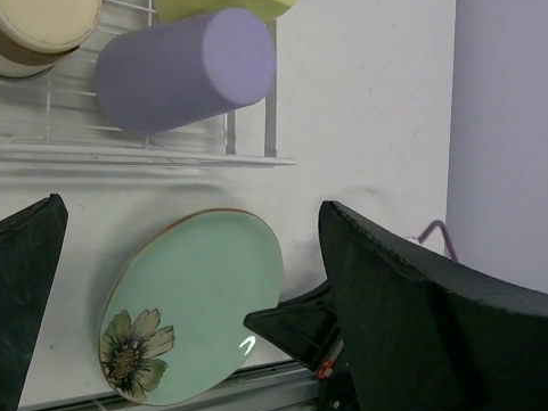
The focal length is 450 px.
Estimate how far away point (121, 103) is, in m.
0.33
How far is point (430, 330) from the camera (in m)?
0.07
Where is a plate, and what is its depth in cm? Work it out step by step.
Pixel: (193, 305)
Endpoints: (136, 402), (242, 210)
Apparent size = √((242 - 136)² + (402 - 210)²) = 219 px
Actual size ≈ 19.5 cm
Depth = focal length × actual size / apparent size = 450 × 19.5 / 219 = 40.1 cm
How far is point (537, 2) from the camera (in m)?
0.78
